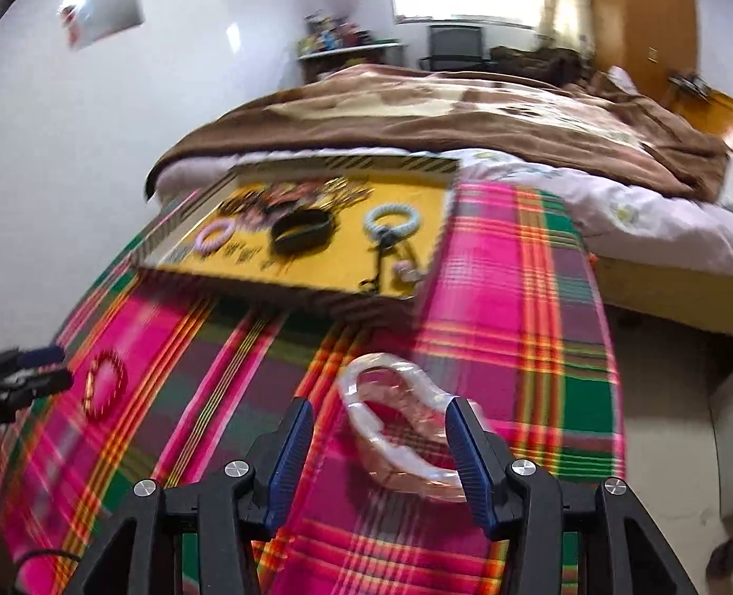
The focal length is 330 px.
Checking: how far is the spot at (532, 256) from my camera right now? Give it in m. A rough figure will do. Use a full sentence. The distance between the lens and the spot at (532, 256) is 0.25 metres.
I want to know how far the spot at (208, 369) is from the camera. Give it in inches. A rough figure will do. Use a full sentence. The spot at (208, 369) sits 8 inches from the camera.
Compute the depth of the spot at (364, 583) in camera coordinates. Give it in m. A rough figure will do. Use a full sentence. Seen from the camera, the spot at (364, 583) lies at a depth of 0.11 metres.
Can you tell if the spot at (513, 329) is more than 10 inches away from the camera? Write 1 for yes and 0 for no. 0
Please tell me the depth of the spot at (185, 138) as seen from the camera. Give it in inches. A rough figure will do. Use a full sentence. From the viewpoint of this photo, the spot at (185, 138) is 30 inches away.
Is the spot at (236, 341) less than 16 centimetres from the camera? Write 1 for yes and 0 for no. 0
